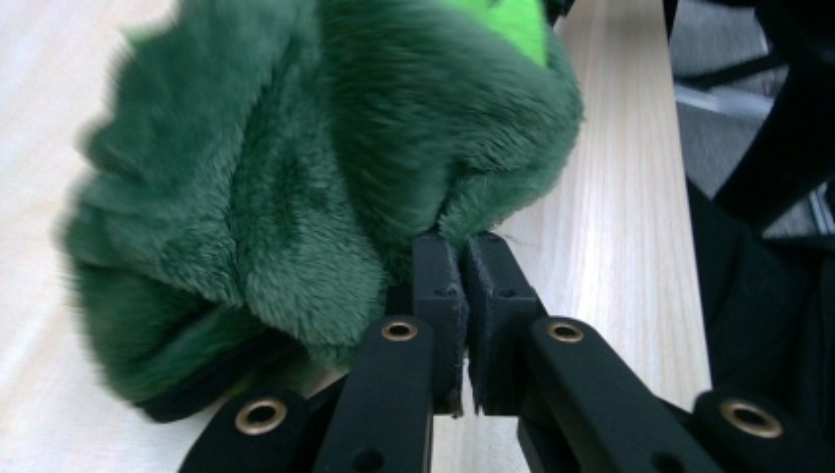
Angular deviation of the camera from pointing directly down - 29 deg
